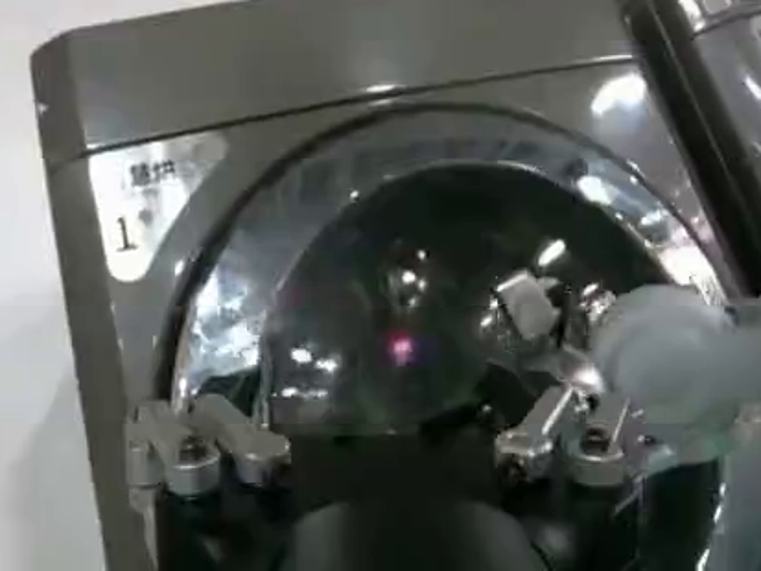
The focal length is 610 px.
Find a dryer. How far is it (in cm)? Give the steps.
Location: (363, 163)
Edge pixels: (73, 337), (722, 256)
Apparent size = √((722 − 73)² + (337 − 256)²) = 654 px
True size ≈ 57.7 cm
Depth = focal length × true size ÷ apparent size = 610 × 57.7 ÷ 654 = 53.8 cm
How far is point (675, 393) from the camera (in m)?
0.353
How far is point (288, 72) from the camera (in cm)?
55.5
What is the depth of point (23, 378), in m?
1.000
